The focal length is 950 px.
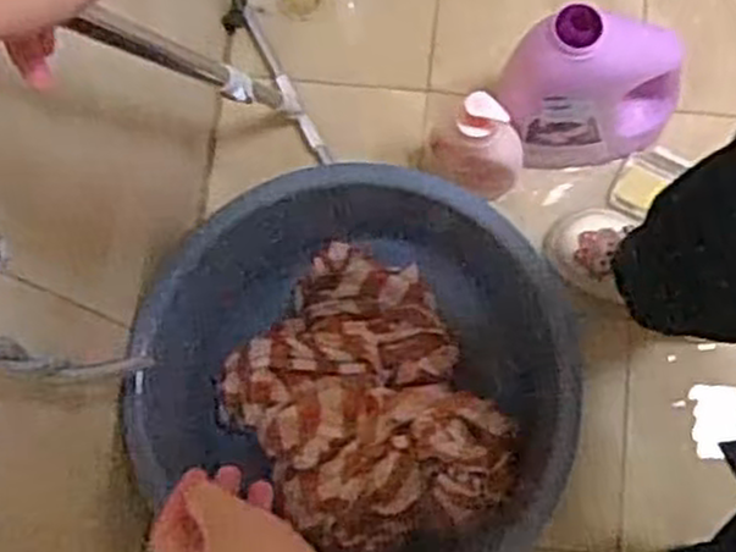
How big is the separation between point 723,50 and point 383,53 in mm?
498

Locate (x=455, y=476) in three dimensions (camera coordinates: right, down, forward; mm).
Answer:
(101, 228, 1101)

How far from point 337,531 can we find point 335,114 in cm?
55.7

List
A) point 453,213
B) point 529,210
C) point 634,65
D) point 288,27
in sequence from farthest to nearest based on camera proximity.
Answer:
point 529,210, point 288,27, point 453,213, point 634,65

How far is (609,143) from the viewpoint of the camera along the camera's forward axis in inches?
48.11

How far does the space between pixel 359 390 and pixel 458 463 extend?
14.0 centimetres

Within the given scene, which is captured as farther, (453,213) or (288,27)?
(288,27)

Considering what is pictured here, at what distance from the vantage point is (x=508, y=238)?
3.898 feet

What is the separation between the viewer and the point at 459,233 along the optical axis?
120.9cm

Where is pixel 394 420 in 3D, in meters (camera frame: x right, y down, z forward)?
(0.031, 0.163, 1.091)

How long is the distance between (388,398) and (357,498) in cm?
11.8

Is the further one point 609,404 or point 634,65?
point 609,404

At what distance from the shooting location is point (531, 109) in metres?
1.085

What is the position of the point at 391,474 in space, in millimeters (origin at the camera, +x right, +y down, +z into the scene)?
(27, 222, 1087)

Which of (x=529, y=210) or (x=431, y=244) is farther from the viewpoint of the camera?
(x=529, y=210)

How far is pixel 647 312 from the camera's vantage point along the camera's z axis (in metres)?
1.176

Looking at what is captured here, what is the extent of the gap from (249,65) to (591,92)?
1.562 ft

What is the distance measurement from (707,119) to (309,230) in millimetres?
546

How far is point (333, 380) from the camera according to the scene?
1115mm

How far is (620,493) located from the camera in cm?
119.8

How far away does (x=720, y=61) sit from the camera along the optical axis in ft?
4.461

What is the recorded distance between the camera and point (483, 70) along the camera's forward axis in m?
1.348

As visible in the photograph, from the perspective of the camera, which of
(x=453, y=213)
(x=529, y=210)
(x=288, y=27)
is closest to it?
(x=453, y=213)
